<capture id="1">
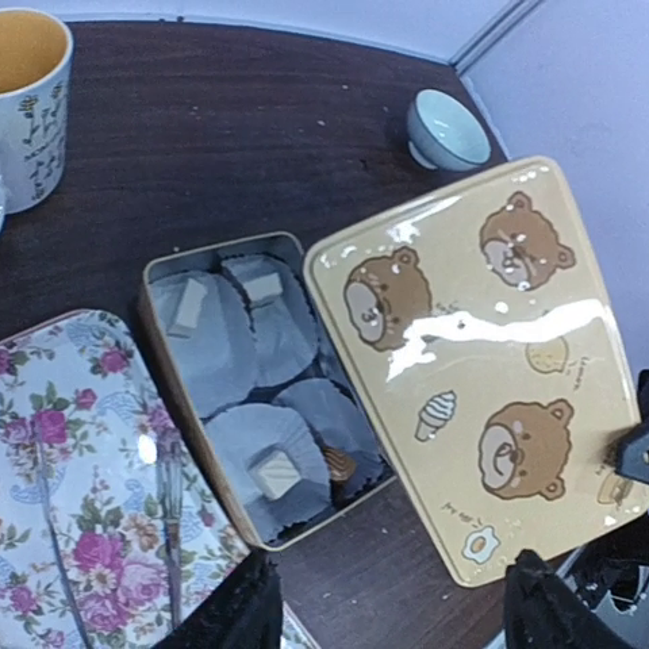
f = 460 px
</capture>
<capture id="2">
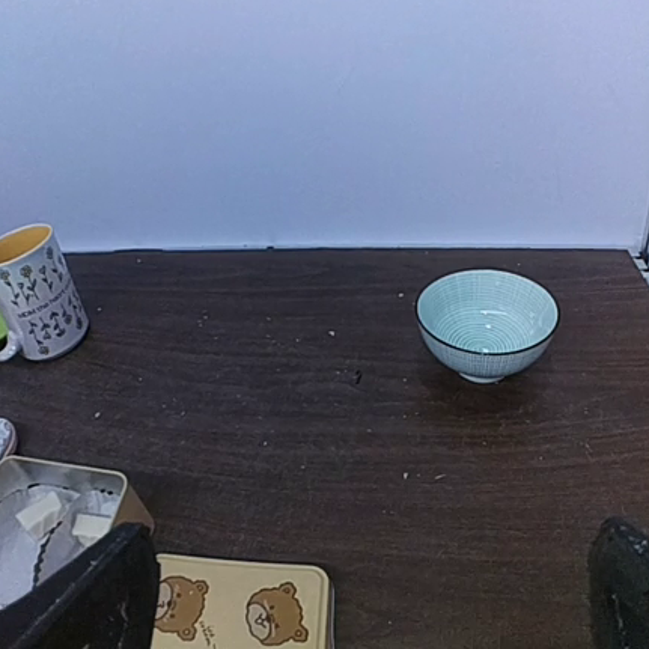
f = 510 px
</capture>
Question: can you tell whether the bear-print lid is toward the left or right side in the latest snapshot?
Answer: Left.

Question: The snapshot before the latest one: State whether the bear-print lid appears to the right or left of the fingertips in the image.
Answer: Right.

